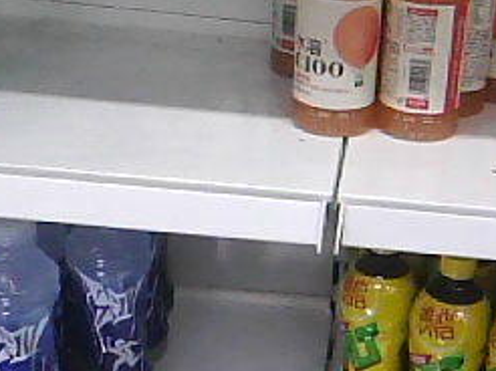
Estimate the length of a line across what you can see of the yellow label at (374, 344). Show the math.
Real span ≈ 5.2 cm
Edge pixels: (343, 342), (404, 347)
Span in pixels = √((404 - 343)² + (347 - 342)²) = 61 px
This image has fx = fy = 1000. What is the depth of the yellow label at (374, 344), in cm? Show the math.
Distance = focal length · real span / span in pixels = 1000 · 5.2 / 61 = 85.2 cm
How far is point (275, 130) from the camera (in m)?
0.759
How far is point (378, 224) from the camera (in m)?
0.664
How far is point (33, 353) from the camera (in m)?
0.805
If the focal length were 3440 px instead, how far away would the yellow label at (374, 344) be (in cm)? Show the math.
Distance = focal length · real span / span in pixels = 3440 · 5.2 / 61 = 293.2 cm
